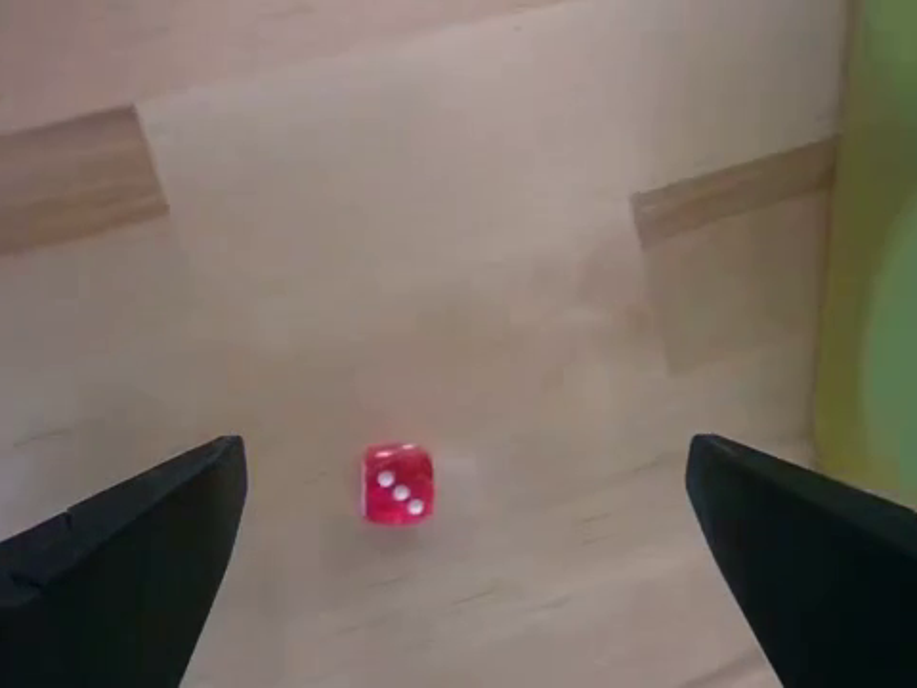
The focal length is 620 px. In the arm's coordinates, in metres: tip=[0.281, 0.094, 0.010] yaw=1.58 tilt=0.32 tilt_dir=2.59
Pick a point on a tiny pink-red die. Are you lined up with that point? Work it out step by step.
Tiny pink-red die: pixel (396, 484)
Going straight down, the gripper lands at: (444, 429)
Offset right in the image ≈ -0.011 m
Offset up in the image ≈ -0.010 m
Image right, in the arm's axes = (cos(yaw), sin(yaw)) = (cos(1.58), sin(1.58)) = (-0.009, 1.000)
Image up, in the arm's axes = (-sin(yaw), cos(yaw)) = (-1.000, -0.009)
Move = offset right × image right + offset up × image up = -0.011 × (-0.009, 1.000) + (-0.010) × (-1.000, -0.009) = (0.010, -0.011) m
Goal = tip + move = (0.281, 0.094) + (0.010, -0.011) = (0.291, 0.083) m
Length of the move = √(0.010² + (-0.011)²) = 0.015 m
Lined up (within 0.02 m)? 0.015 < 0.02, so yes
